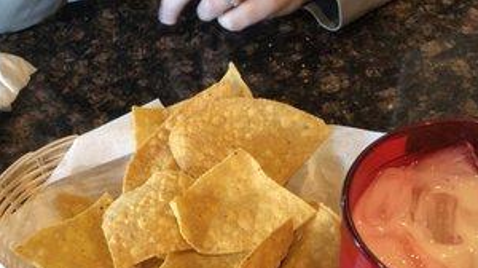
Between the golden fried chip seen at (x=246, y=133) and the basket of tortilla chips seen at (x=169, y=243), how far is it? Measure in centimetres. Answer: 8.2 centimetres
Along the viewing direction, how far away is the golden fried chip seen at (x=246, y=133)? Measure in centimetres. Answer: 62.5 centimetres
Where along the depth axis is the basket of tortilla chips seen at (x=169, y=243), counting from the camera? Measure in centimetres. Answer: 58.6 centimetres
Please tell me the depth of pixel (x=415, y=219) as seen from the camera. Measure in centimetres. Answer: 44.2 centimetres
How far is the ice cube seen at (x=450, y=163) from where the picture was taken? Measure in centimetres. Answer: 45.5 centimetres
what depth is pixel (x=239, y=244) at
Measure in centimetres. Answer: 58.0 centimetres
